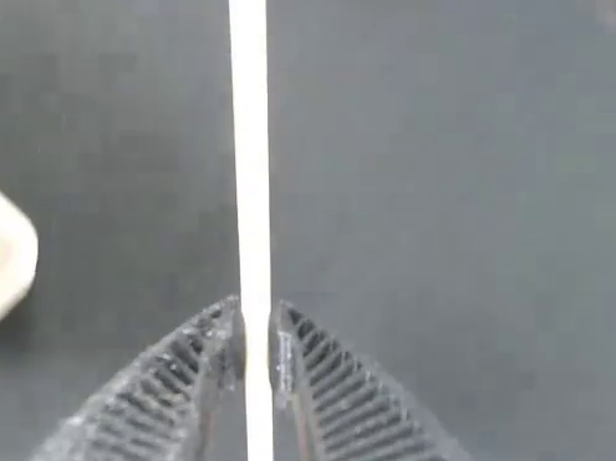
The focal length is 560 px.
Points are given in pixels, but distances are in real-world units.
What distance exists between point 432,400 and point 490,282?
2.99 inches

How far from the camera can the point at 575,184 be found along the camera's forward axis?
0.340 metres

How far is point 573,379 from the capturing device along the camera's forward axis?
326mm

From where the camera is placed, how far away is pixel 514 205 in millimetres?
330

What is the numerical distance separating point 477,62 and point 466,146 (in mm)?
48

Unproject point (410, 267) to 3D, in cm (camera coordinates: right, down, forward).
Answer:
(5.7, 2.1, 31.3)

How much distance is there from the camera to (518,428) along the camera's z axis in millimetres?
314

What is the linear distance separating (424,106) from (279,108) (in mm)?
83

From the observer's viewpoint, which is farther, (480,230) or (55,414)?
(480,230)

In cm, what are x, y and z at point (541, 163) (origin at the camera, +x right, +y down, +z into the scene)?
(14.0, -4.0, 33.6)

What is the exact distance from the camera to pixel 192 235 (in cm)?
28.7

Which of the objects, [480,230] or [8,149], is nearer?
[8,149]

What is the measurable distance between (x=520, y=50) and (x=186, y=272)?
232 millimetres

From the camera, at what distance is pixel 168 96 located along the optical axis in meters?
0.286

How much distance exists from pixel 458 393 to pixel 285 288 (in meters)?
0.115

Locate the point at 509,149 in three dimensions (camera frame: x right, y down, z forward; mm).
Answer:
(119, -48, 333)

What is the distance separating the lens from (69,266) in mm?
269

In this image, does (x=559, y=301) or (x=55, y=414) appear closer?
(x=55, y=414)

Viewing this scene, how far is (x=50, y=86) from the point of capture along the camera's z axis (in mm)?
272

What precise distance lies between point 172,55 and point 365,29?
0.346 feet

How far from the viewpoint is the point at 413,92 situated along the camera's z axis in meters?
0.315
